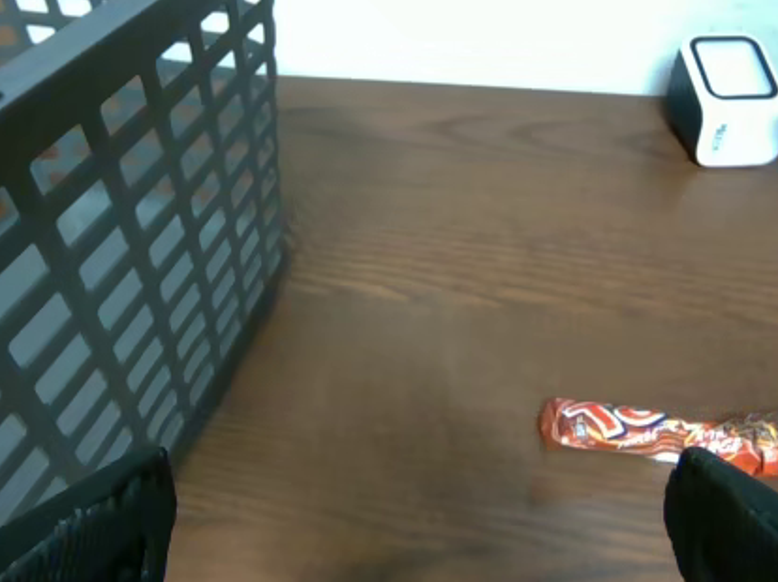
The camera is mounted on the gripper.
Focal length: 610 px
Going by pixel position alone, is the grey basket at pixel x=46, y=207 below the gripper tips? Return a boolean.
false
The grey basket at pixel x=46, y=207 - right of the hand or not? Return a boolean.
false
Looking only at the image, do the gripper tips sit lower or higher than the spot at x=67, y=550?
higher
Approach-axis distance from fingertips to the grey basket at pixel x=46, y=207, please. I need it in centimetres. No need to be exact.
11 cm
